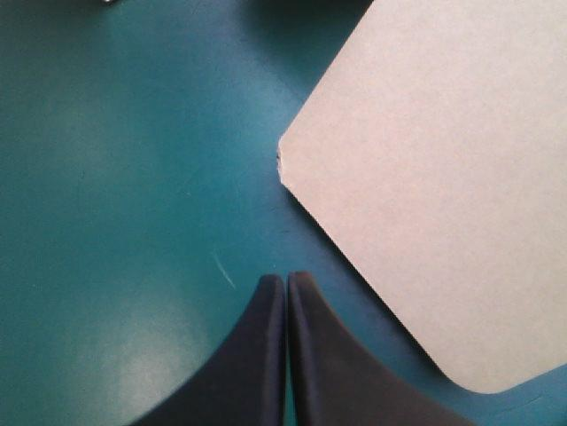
Query: For the log: distance between the spot at [112, 273] and the spot at [205, 171]? Measure in centimeters. No need to be exact. Reply in plain English.
Result: As the crow flies, the spot at [112, 273] to the spot at [205, 171] is 6 cm.
Query: Judge whether the spot at [391, 349] lies more than 40 cm away from the camera. Yes or no?
Result: No.
Query: Please determine how far apart the spot at [437, 317] and the spot at [113, 262] are. Measure in centimeters. No need to be exact. Reply in plain English.
Result: The straight-line distance between the spot at [437, 317] and the spot at [113, 262] is 14 cm.
Query: Estimate depth: the spot at [113, 262]. Measure in centimeters. No need to be exact. Reply in plain English.
Result: The z-distance from the camera to the spot at [113, 262] is 20 cm.
Query: Which of the two, the spot at [47, 14] or the spot at [112, 273], is further from the camera? Reply in plain English.
Result: From the camera's viewpoint, the farther of the spot at [47, 14] and the spot at [112, 273] is the spot at [47, 14].
Query: The spot at [437, 317] — depth? Measure in centimeters. No need to be exact. Reply in plain English.
Result: From the lens, the spot at [437, 317] is about 18 cm away.
Query: Report the point-to-point distance between the spot at [120, 266] and the spot at [391, 349]. Measure in centimeters. No need to be exact. Reply in plain English.
Result: The vector from the spot at [120, 266] to the spot at [391, 349] has a length of 12 cm.
